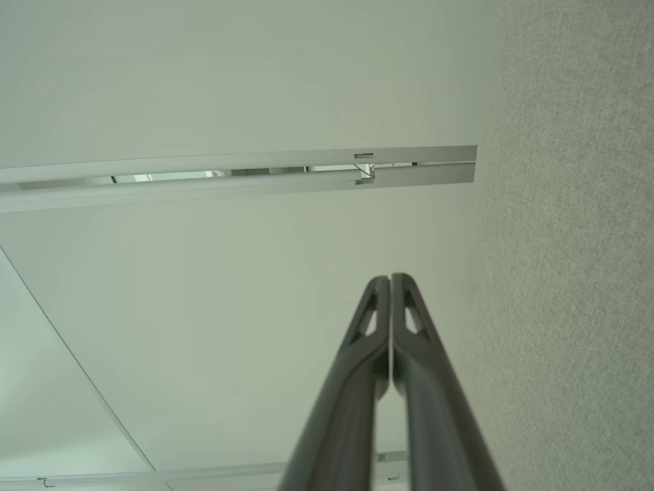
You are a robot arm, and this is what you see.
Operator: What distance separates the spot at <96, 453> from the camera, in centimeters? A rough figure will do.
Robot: 129 centimeters.
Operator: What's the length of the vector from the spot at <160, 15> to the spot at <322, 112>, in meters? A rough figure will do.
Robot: 0.29 meters.
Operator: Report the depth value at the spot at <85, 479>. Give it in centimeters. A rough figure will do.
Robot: 136 centimeters.
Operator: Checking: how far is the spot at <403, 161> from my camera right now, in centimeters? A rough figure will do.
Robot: 72 centimeters.
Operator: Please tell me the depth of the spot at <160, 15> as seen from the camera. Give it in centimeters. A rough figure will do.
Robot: 63 centimeters.
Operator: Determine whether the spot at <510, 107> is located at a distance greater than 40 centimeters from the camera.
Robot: No.
